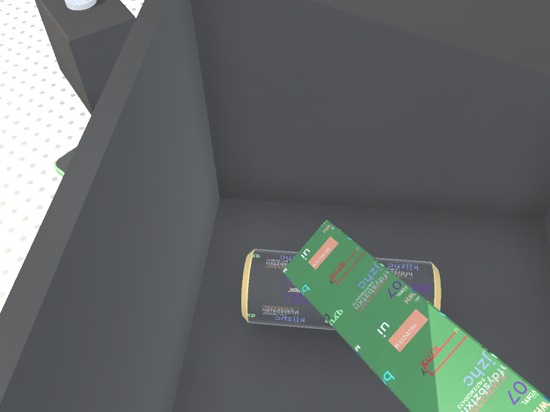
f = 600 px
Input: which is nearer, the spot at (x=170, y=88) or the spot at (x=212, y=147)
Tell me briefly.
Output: The spot at (x=170, y=88) is nearer.
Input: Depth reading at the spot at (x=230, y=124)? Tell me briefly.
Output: Close to 18.0 in.
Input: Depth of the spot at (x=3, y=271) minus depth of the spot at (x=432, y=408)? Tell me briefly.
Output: It's 10.2 in farther away.
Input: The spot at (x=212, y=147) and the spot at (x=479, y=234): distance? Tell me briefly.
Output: Somewhere around 9.0 in.
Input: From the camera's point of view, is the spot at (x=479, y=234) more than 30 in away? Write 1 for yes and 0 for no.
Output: 0
